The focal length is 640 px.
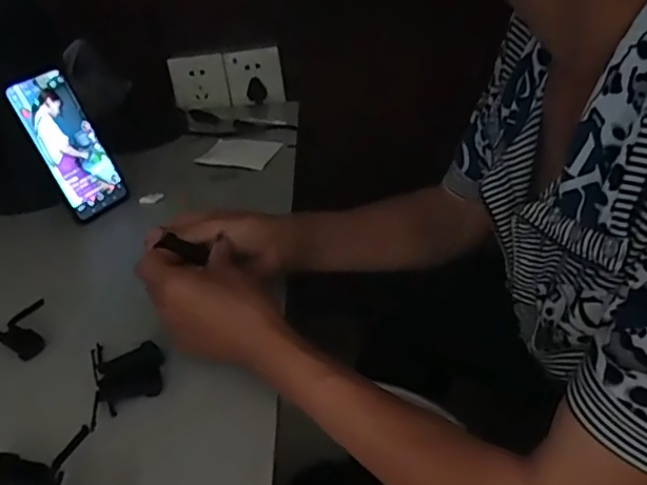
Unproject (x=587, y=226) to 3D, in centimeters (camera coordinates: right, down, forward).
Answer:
(15.1, -0.9, 36.5)

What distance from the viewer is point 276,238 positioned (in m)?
0.54

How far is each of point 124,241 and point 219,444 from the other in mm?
366

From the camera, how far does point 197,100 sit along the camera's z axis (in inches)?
40.87

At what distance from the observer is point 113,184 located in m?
0.75

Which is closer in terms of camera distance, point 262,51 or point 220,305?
point 220,305

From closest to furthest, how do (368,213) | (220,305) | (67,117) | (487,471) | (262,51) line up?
1. (487,471)
2. (220,305)
3. (368,213)
4. (67,117)
5. (262,51)

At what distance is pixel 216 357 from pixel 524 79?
12.28 inches

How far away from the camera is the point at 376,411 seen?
41.4cm

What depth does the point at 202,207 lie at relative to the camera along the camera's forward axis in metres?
0.77

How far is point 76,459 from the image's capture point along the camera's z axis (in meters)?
0.43

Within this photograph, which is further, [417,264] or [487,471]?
[417,264]

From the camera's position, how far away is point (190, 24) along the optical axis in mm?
1003

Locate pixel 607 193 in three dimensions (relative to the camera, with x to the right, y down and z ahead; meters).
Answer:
(0.155, -0.027, 0.348)

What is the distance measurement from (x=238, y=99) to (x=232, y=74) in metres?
0.04

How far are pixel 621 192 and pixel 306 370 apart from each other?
22.6 centimetres

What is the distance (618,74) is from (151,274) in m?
0.34

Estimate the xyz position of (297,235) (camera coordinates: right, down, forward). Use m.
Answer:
(-0.023, -0.006, 0.561)

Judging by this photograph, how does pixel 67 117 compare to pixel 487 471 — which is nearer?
pixel 487 471

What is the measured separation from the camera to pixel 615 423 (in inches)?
13.03

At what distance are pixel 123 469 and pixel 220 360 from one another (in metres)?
0.10

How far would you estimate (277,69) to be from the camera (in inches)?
40.61

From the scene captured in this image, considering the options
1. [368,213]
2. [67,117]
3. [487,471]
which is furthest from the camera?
[67,117]
